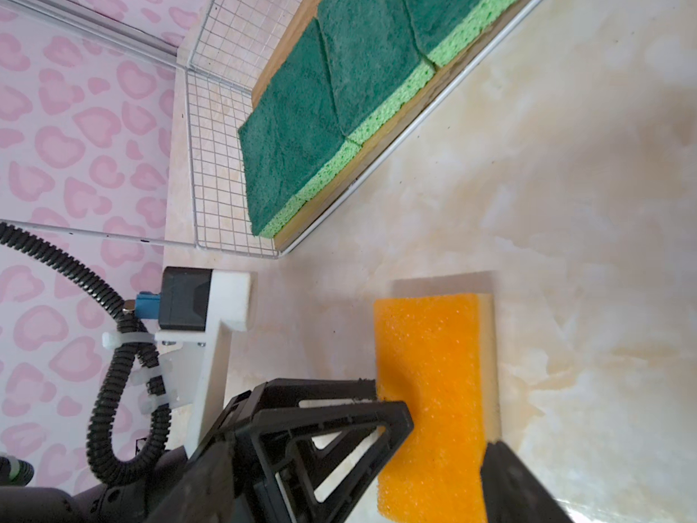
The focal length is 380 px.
(1) Given the gripper's current pointing direction, how far ahead of the fingertips is the sponge located at x=434, y=333? Measure in mm.
Solution: ~98 millimetres
(2) Which way to the sponge located at x=434, y=333 from the tool tip, left or right?
Solution: right
